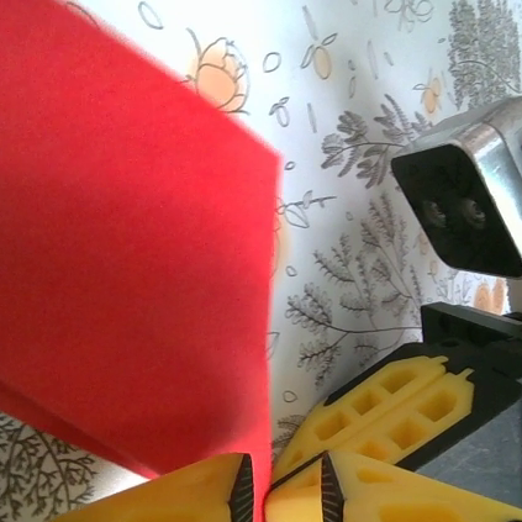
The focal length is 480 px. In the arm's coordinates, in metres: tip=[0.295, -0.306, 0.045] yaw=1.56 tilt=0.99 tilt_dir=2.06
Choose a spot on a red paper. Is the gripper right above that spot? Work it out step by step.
Red paper: at (78, 212)
Where the gripper would land: (191, 445)
Gap right in the image ≈ -0.027 m
Gap up in the image ≈ 0.051 m
Image right, in the arm's axes = (cos(yaw), sin(yaw)) = (cos(1.56), sin(1.56)) = (0.011, 1.000)
Image up, in the arm's axes = (-sin(yaw), cos(yaw)) = (-1.000, 0.011)
Move = gap right × image right + gap up × image up = -0.027 × (0.011, 1.000) + 0.051 × (-1.000, 0.011) = (-0.051, -0.026) m
Goal = tip + move = (0.295, -0.306) + (-0.051, -0.026) = (0.244, -0.332) m
Length of the move = √((-0.051)² + (-0.026)²) = 0.057 m
Lined up (within 0.02 m)? 0.057 ≥ 0.02, so no
